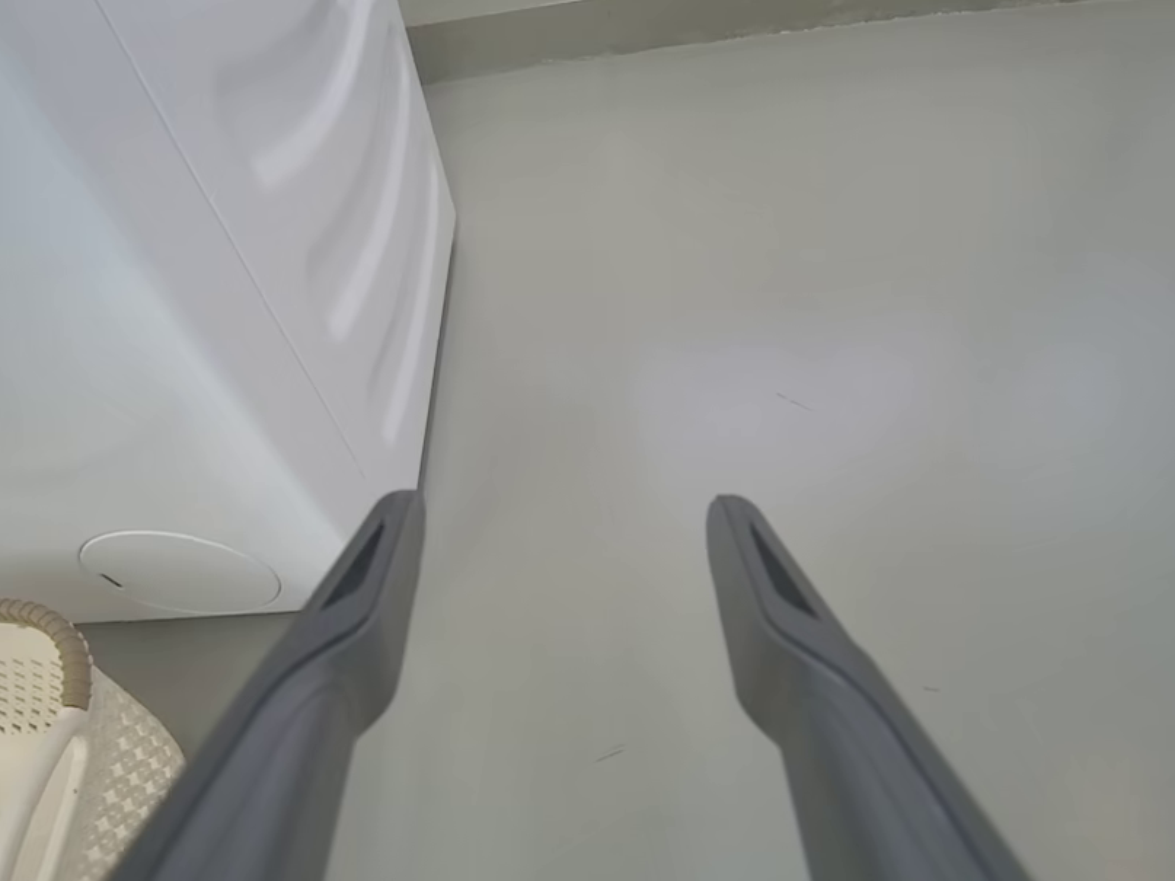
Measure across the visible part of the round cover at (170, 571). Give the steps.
Real size ≈ 10.9 cm
Edge pixels: (80, 549), (276, 598)
Apparent size = √((276 − 80)² + (598 − 549)²) = 202 px
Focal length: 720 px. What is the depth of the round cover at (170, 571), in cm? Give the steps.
Depth = focal length × real size ÷ apparent size = 720 × 10.9 ÷ 202 = 38.9 cm
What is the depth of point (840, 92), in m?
0.737
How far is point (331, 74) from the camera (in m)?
0.392
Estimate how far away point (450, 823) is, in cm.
36.7
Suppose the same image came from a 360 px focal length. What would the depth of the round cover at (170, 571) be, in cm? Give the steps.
Depth = focal length × real size ÷ apparent size = 360 × 10.9 ÷ 202 = 19.4 cm
